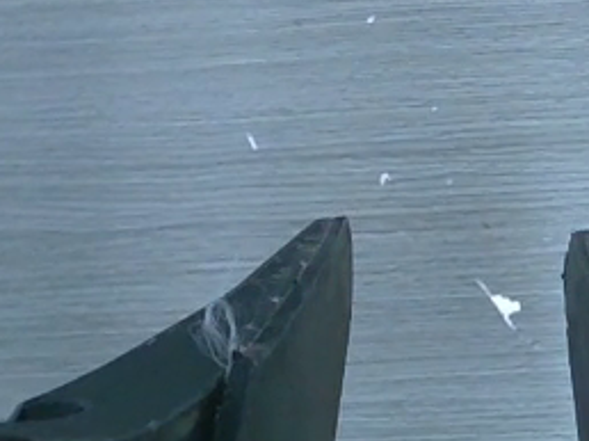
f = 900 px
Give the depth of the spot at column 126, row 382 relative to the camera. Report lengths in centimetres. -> I'd say 8.8 cm.
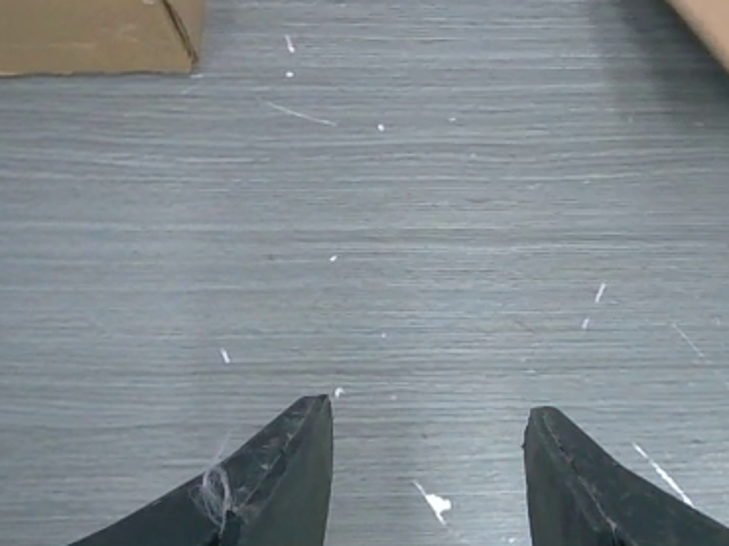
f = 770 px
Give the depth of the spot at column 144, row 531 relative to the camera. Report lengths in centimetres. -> I'd say 8.5 cm.
